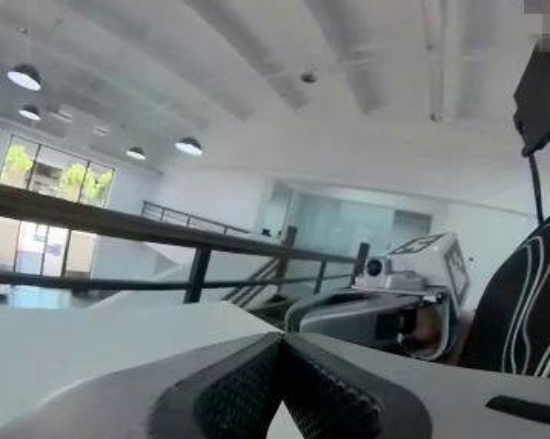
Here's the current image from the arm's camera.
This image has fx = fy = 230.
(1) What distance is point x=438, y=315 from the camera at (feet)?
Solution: 0.6
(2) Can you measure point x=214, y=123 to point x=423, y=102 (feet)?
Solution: 17.0
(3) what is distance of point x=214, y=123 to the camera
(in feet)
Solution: 20.3
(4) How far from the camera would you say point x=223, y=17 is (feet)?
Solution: 9.1
